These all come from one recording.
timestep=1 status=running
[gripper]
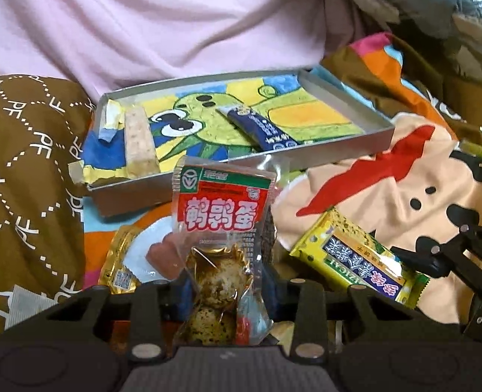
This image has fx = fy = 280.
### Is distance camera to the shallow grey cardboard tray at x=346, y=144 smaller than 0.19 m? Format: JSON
{"result": false}

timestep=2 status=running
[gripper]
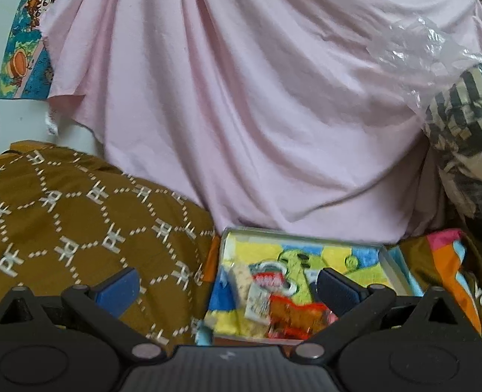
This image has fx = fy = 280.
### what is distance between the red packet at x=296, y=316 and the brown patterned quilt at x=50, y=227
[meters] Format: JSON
{"result_m": 0.338}

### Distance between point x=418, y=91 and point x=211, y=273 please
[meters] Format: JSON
{"result_m": 0.600}

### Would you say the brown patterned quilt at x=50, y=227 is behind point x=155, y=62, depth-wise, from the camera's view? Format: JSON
{"result": false}

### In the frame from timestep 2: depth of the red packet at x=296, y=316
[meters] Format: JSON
{"result_m": 0.345}

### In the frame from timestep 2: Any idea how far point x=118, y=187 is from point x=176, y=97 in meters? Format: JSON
{"result_m": 0.192}

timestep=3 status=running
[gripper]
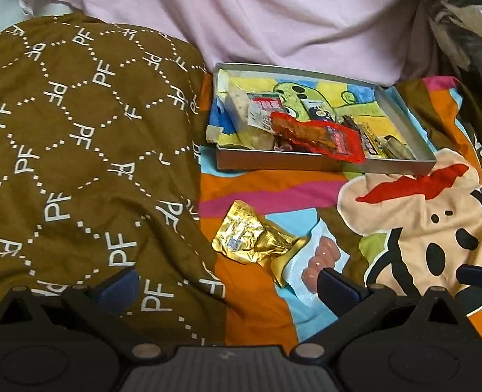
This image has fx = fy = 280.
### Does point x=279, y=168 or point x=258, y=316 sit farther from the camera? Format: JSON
{"result": "point x=279, y=168"}

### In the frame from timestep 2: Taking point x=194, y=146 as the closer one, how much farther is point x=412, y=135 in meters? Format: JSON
{"result_m": 0.073}

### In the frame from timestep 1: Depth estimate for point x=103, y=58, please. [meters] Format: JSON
{"result_m": 0.360}

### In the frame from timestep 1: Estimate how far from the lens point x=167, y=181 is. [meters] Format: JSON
{"result_m": 0.229}

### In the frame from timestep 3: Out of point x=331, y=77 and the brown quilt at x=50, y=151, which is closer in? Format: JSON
{"result": "brown quilt at x=50, y=151"}

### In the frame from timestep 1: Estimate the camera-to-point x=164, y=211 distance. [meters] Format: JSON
{"result_m": 0.245}

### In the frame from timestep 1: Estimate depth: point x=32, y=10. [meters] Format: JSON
{"result_m": 0.257}

